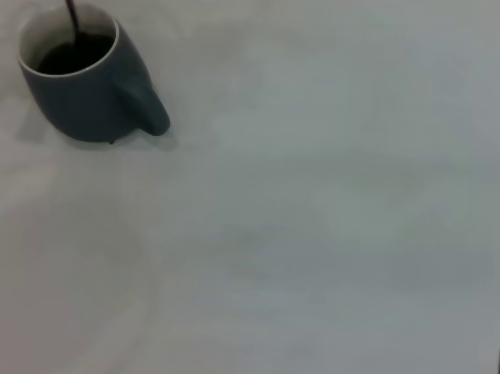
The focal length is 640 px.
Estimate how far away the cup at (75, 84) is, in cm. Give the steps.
Physical span ≈ 9.1 cm
Edges: (37, 104), (138, 54)
Span in the image = √((138 − 37)² + (104 − 54)²) = 113 px
Distance from the camera = focal length × physical span ÷ span in the image = 640 × 9.1 ÷ 113 = 51.5 cm
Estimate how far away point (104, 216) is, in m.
0.53
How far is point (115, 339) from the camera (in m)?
0.48
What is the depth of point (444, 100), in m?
0.59
